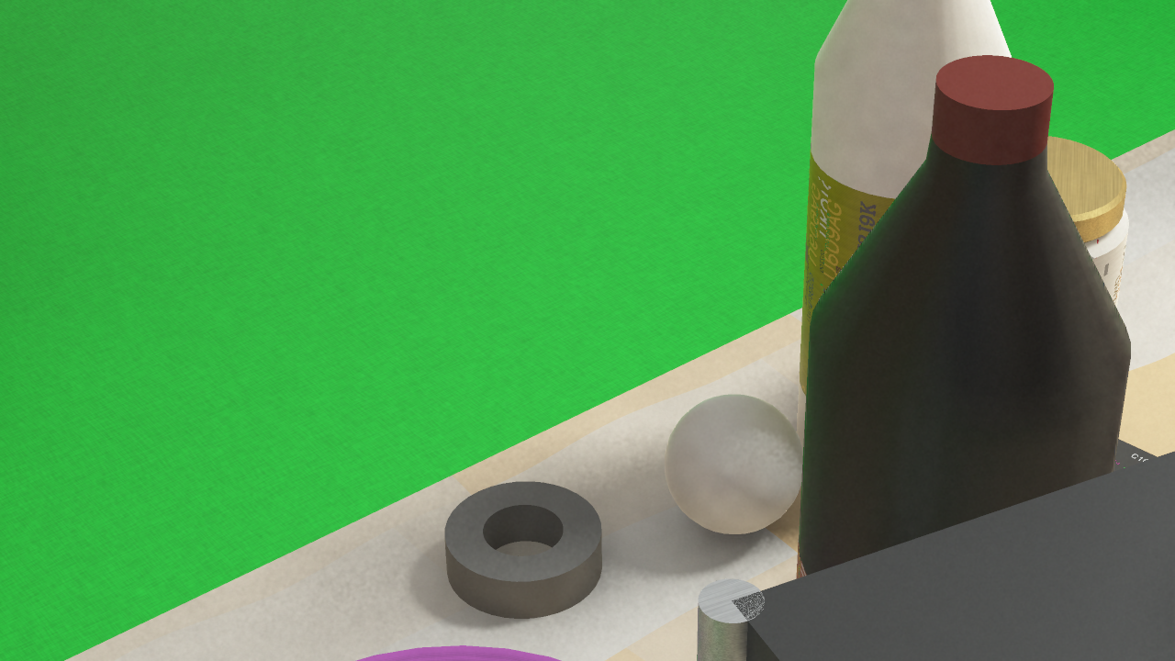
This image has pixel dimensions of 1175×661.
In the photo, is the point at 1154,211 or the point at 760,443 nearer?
the point at 760,443

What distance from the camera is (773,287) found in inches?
101.83

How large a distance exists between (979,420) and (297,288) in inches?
81.47

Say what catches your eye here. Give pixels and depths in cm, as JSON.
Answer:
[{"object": "bottle", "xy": [960, 337], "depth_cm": 57.7}]

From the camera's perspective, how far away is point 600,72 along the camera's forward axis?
303.5 centimetres

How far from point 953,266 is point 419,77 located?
8.190 feet

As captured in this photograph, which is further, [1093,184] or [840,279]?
[1093,184]

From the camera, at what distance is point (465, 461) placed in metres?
2.322

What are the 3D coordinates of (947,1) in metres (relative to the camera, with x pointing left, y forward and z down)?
(-0.131, 0.805, -0.120)

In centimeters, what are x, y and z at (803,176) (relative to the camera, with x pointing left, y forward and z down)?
(-27.2, 279.5, -19.4)

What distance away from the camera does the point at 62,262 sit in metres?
2.653

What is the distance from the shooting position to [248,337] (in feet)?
8.257

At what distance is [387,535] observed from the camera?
2.983 ft

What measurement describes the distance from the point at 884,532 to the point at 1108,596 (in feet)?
0.324

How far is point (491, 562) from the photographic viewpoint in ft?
2.838

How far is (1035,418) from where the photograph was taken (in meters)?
0.579

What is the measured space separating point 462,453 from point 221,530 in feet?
0.873

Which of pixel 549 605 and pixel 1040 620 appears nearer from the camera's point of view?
pixel 1040 620
